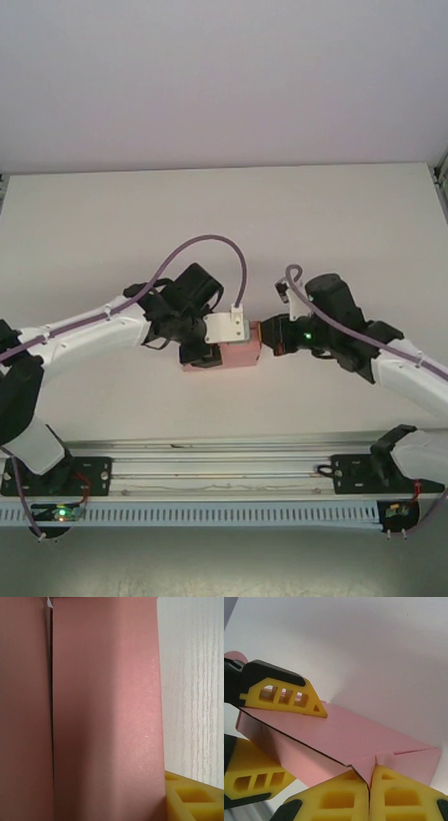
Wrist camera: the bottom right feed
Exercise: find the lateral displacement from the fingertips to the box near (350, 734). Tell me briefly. Something like 1.1 cm left.
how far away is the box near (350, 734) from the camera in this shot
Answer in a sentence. It's 12.5 cm away.
